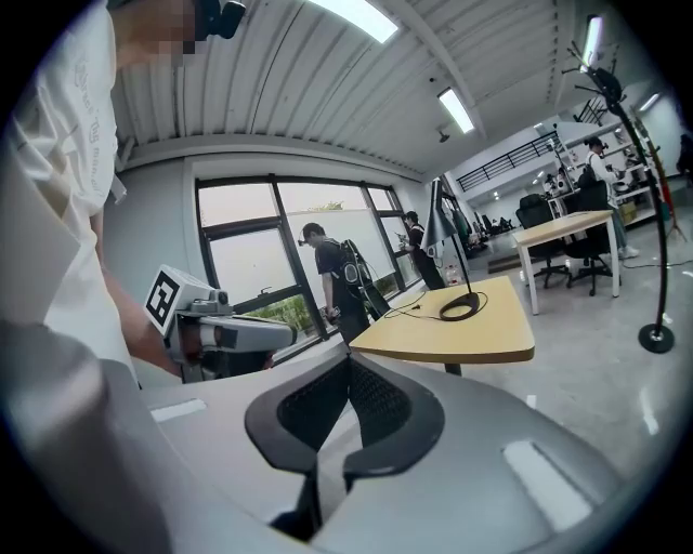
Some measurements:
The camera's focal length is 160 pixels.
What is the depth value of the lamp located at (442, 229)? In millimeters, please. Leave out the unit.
506
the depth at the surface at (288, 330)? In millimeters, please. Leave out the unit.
159
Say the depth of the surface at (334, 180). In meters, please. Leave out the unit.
2.45
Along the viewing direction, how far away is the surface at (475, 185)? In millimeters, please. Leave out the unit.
4727
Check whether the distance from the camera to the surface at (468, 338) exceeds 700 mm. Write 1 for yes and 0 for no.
0
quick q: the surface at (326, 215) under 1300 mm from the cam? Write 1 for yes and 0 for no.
0
